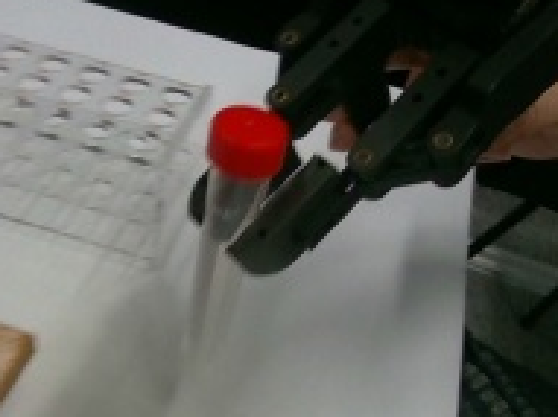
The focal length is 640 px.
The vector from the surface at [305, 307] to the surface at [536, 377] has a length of 18.6 centimetres.
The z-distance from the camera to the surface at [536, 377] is 42.5 centimetres.
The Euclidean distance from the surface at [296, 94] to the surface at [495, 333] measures 118.5 centimetres.
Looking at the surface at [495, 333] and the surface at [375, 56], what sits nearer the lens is the surface at [375, 56].
